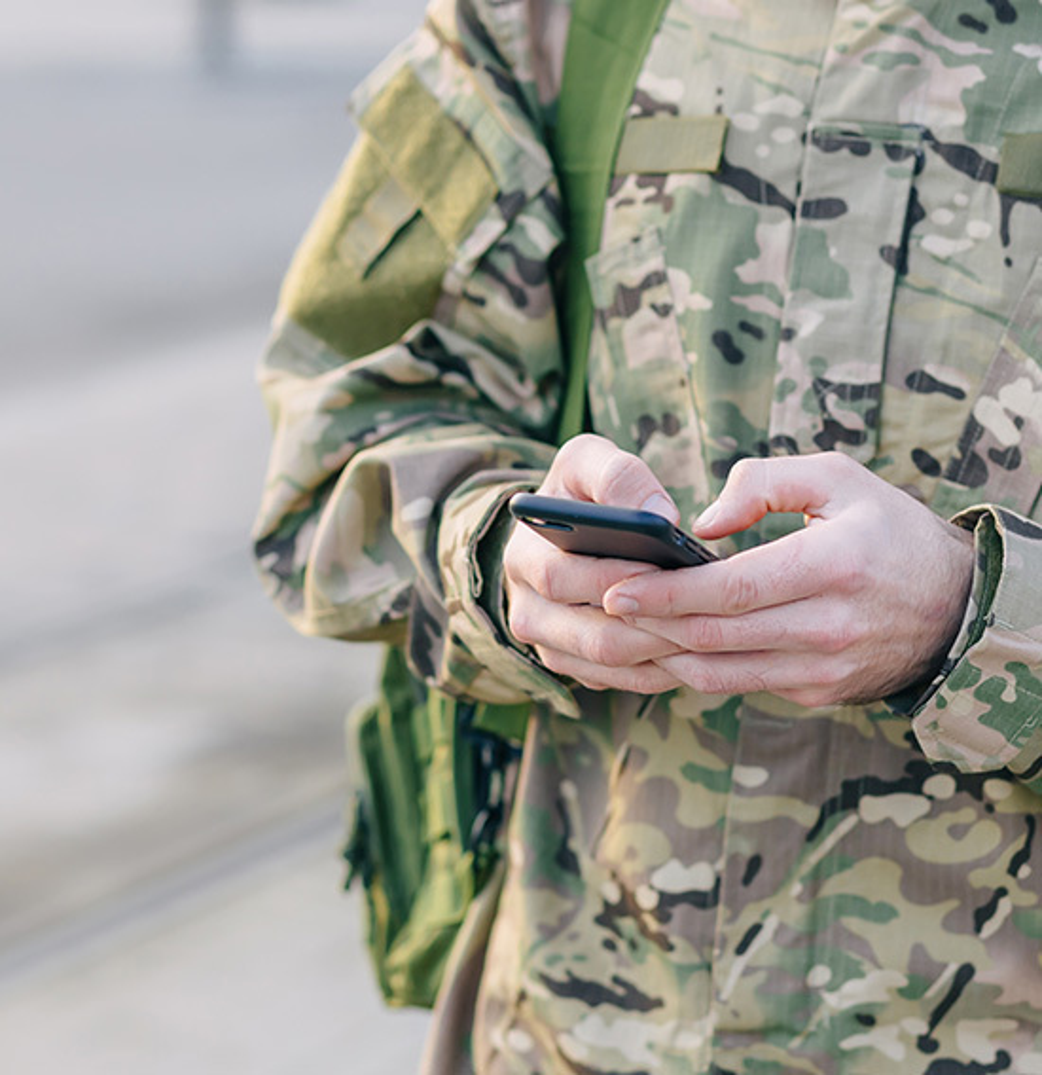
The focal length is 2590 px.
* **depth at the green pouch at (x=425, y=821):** 1.61 m
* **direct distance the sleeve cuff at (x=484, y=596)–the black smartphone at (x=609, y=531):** 0.18 m
